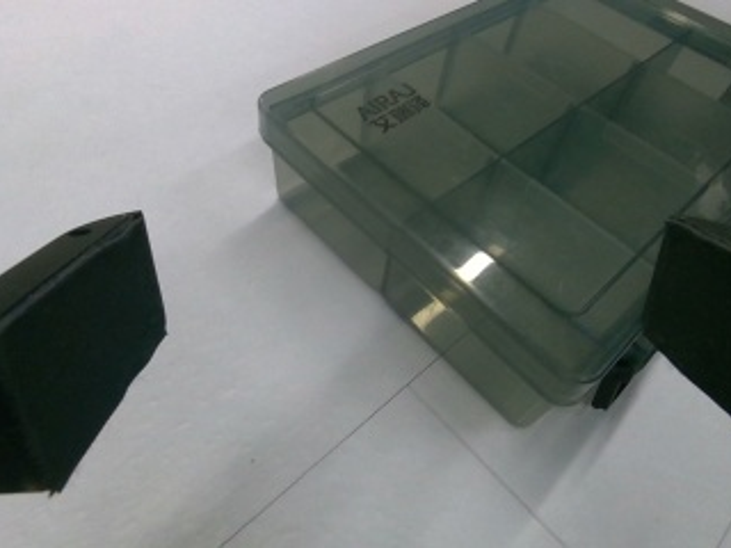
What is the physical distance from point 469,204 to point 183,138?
0.441ft

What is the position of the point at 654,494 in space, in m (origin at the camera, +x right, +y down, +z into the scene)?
(0.086, 0.066, 0.146)

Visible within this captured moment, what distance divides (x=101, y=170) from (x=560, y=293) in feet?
0.60

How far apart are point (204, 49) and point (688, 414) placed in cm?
26.7

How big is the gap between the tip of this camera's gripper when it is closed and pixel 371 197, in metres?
0.04

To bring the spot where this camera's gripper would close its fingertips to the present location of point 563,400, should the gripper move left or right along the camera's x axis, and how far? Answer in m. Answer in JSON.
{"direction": "right", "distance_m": 0.043}

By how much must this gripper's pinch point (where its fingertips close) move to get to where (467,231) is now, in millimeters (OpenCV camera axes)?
(24, -8, 38)

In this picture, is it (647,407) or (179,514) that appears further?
(647,407)

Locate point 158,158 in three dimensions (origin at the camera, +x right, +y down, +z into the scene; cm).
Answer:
(-8.7, -4.9, 20.9)

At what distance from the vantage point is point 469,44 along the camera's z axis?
20.8 cm

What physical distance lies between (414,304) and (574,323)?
52mm

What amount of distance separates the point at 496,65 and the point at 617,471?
157 mm

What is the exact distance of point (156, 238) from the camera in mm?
185

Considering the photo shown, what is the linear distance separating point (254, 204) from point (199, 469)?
0.334 feet

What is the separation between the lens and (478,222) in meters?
0.15

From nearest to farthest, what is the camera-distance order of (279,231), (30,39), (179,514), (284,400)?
(179,514) < (284,400) < (279,231) < (30,39)

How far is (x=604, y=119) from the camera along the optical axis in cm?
18.0

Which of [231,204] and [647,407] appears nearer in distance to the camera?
[647,407]

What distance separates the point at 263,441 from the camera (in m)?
0.15

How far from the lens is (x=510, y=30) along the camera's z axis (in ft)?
0.77

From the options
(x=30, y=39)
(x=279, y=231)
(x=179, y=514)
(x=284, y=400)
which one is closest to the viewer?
(x=179, y=514)

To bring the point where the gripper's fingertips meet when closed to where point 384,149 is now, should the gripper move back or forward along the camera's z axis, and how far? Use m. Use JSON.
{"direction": "forward", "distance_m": 0.054}

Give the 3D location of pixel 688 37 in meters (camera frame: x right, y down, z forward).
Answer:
(0.151, -0.111, 0.229)

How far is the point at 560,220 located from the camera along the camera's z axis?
152 millimetres

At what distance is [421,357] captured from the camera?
0.546 ft

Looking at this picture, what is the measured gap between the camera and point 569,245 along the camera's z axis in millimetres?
145

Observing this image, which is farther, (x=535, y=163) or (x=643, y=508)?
(x=535, y=163)
